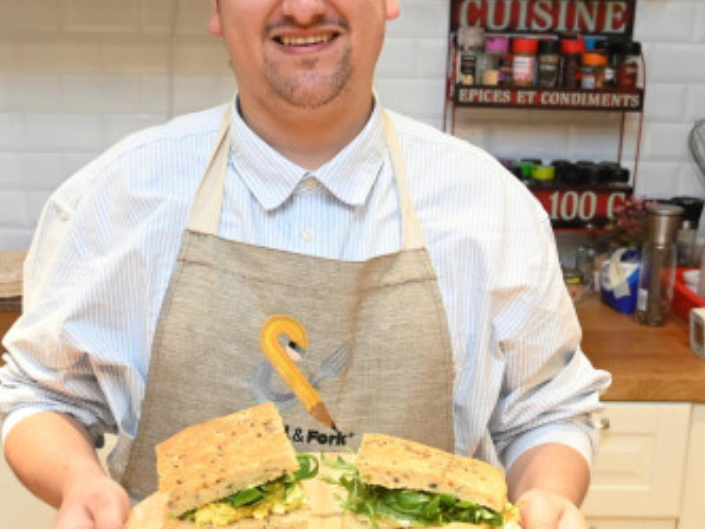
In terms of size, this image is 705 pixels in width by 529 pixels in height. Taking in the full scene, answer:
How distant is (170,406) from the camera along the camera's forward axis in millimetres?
1644

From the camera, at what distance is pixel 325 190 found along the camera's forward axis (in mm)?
1666

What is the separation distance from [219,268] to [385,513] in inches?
17.9

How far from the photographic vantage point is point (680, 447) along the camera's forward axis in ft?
8.20

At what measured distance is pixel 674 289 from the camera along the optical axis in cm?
283

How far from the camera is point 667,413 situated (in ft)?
8.10

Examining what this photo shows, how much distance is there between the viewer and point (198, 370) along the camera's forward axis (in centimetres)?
163

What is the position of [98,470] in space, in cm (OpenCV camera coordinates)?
(-34, 27, 147)

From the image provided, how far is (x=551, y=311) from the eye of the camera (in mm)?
1698

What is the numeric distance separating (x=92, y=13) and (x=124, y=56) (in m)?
0.13

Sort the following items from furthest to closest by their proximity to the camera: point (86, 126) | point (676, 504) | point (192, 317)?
point (86, 126) → point (676, 504) → point (192, 317)

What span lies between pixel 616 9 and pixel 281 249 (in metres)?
1.64

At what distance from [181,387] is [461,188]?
0.52m

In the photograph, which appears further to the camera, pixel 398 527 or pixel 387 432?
pixel 387 432

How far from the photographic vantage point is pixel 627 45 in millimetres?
2876

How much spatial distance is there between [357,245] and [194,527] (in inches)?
22.4

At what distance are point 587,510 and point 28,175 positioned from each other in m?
1.71

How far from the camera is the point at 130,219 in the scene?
65.5 inches

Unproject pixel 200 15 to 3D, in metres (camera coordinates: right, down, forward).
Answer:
(-0.40, -0.66, 2.95)

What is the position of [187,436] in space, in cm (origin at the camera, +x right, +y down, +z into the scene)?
(-22, 23, 146)

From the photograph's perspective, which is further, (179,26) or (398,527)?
(179,26)

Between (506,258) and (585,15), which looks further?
(585,15)

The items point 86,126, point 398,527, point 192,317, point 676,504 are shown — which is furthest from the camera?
point 86,126
